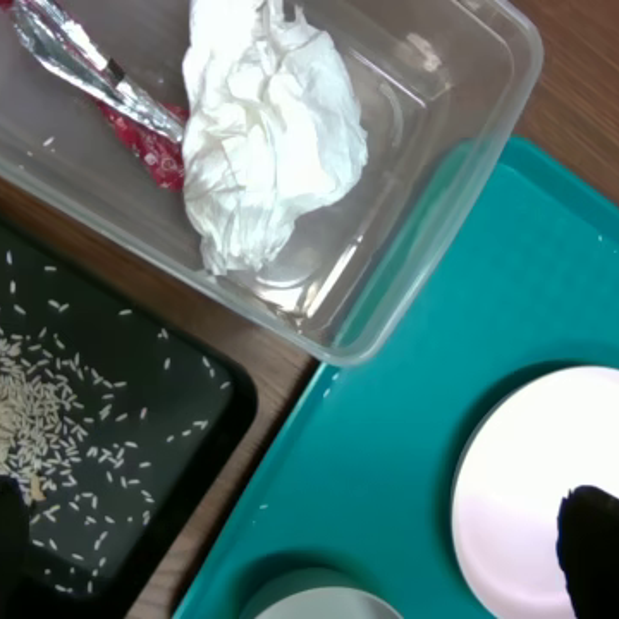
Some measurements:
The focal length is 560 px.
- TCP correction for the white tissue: Left 0.4 inches and up 1.0 inches
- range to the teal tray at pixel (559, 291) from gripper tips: 13.6 inches
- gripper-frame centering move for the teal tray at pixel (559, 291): Right 7.2 inches and down 3.3 inches
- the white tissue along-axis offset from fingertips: 9.2 inches
